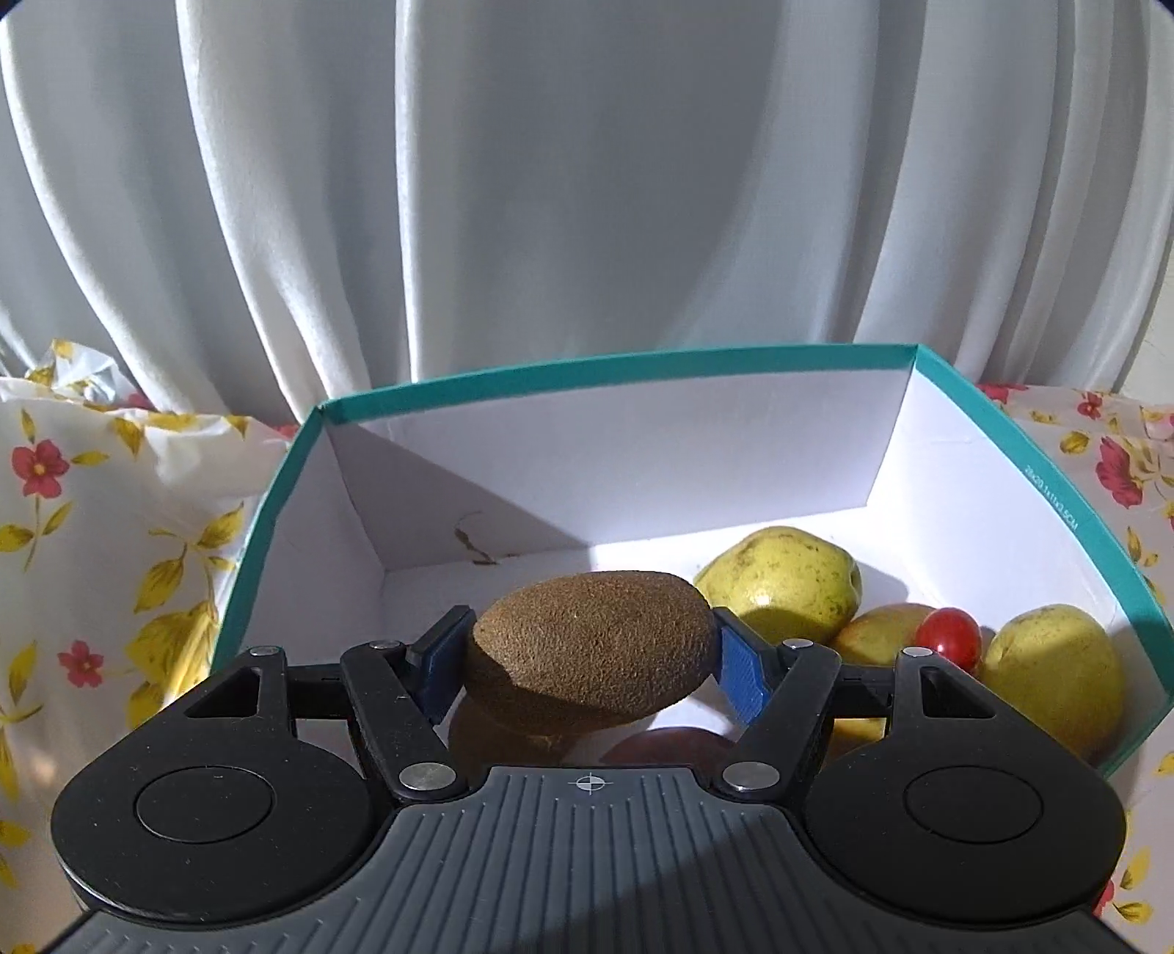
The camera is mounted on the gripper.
Which of the two, the box @ (1057, 500) or the kiwi @ (591, 650), is further from the camera?
box

Of the pears @ (778, 580) and the curtain @ (588, 184), which is a longer way from the camera?
curtain

Estimate the camera's range to the cherry tomato @ (949, 639). [centimeters] Number only.
14.7

